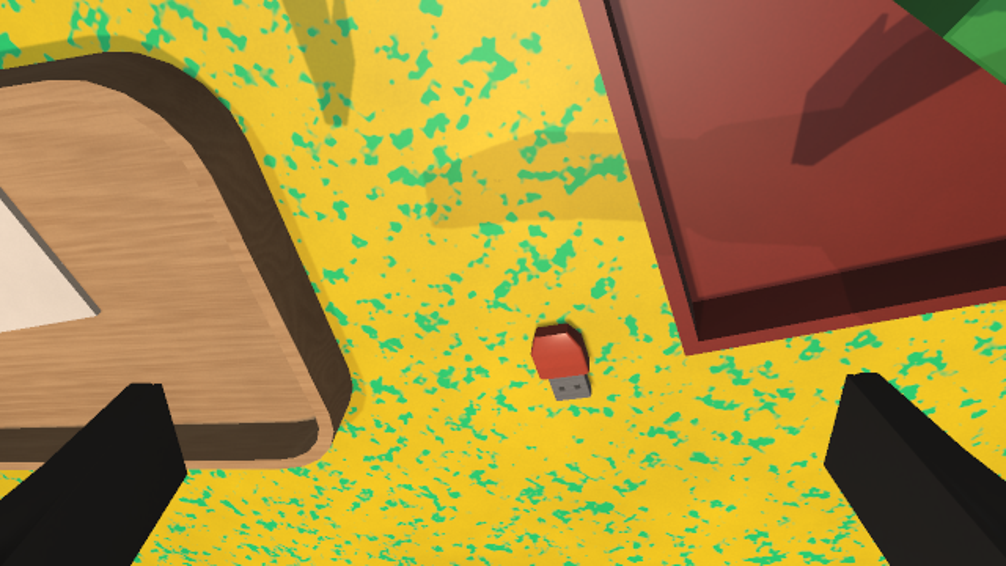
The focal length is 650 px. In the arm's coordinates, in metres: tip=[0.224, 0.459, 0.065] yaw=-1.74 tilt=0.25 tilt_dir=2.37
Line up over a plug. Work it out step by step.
Plug: at (561, 360)
Going straight down, the gripper lands at: (548, 164)
Gap right in the image ≈ 0.007 m
Gap up in the image ≈ -0.064 m
Image right, in the arm's axes = (cos(yaw), sin(yaw)) = (cos(-1.74), sin(-1.74)) = (-0.168, -0.986)
Image up, in the arm's axes = (-sin(yaw), cos(yaw)) = (0.986, -0.168)
Move = gap right * image right + gap up * image up = 0.007 * (-0.168, -0.986) + (-0.064) * (0.986, -0.168) = (-0.064, 0.004) m
New position = tip + move = (0.224, 0.459) + (-0.064, 0.004) = (0.160, 0.463) m
Distance to move = sqrt((-0.064)^2 + 0.004^2) = 0.064 m
Lined up before the move (within 0.02 m)? 0.064 >= 0.02, so no
